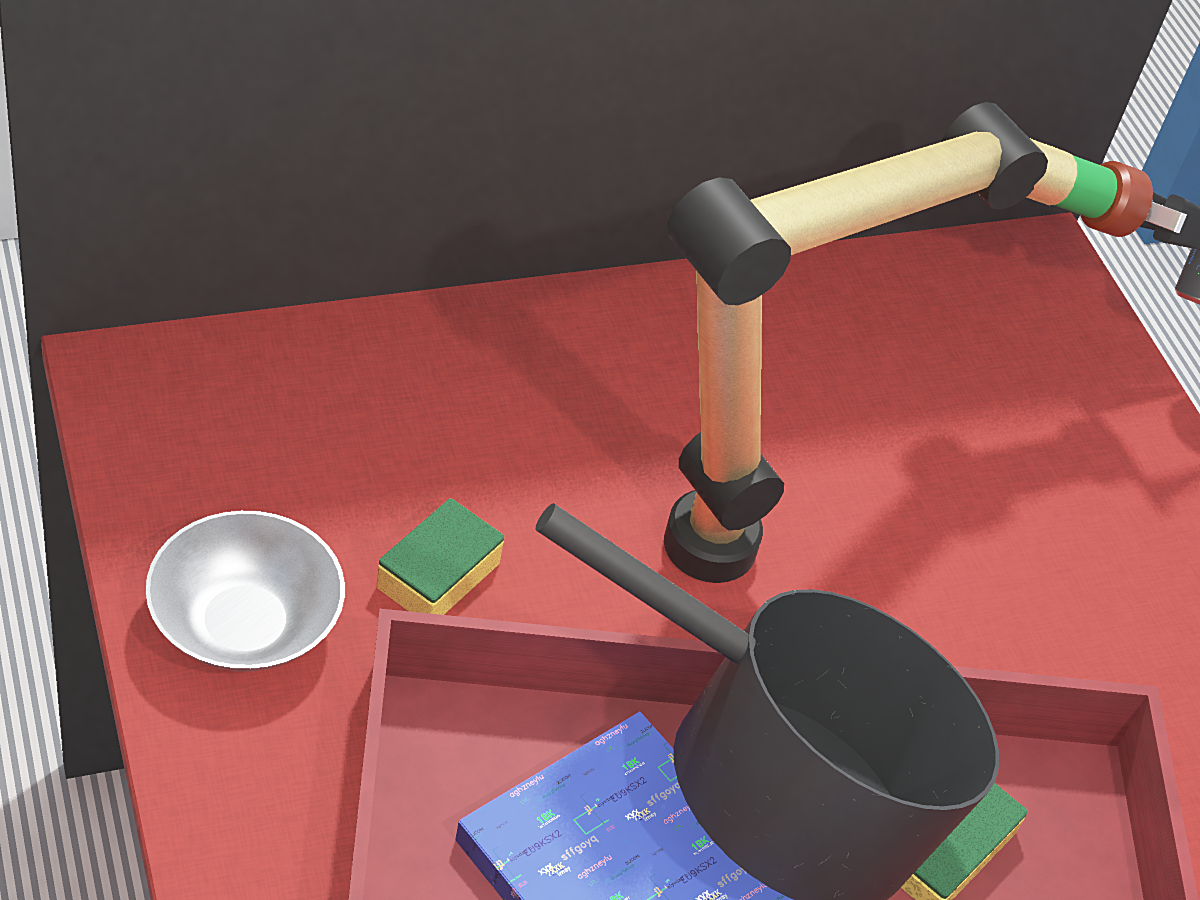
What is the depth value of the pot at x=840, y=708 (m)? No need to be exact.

1.6 m.

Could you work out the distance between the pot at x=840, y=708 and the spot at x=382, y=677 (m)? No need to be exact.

0.3 m.

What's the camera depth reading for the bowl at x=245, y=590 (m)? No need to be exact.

1.6 m.

